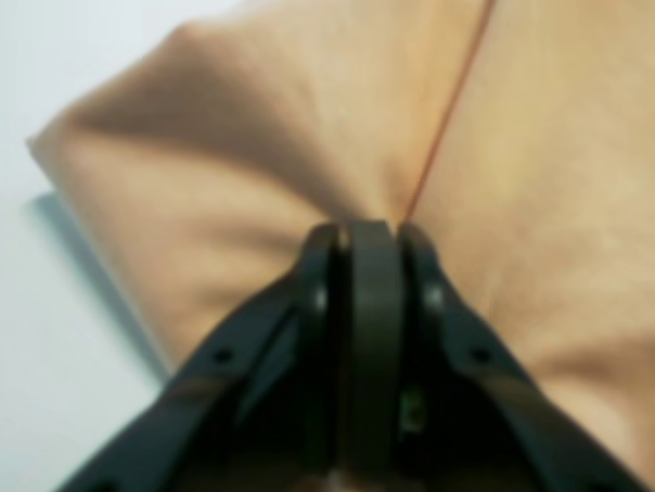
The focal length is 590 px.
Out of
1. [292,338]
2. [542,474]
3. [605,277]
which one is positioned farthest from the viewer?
[605,277]

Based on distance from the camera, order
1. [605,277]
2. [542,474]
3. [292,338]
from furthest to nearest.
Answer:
1. [605,277]
2. [292,338]
3. [542,474]

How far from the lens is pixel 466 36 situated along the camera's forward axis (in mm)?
145

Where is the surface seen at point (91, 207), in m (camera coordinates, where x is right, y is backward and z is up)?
(-0.048, -0.126, 0.007)

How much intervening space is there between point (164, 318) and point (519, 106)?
0.094 metres

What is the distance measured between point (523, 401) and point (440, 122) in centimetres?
8.1

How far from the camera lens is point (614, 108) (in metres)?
0.143

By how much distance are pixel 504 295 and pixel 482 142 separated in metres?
0.036

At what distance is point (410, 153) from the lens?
0.134m

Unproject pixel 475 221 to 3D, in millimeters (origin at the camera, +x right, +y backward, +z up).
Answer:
(33, -132, 5)

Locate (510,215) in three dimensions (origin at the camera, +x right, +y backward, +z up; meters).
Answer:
(0.041, -0.132, 0.007)

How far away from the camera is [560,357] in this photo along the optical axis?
0.120 m

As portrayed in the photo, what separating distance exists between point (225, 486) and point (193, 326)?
4.9cm

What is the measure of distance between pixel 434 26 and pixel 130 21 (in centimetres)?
7.8

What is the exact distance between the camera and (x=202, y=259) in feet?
0.410

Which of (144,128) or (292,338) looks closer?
(292,338)

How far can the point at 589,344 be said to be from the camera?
0.120 m

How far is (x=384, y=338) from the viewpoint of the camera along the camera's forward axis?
0.093m

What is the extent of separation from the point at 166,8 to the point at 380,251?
0.101m

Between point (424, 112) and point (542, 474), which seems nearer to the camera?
point (542, 474)

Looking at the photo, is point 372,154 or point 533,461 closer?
point 533,461

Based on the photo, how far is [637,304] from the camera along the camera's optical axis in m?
0.122

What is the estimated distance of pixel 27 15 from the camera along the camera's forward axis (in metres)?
0.162
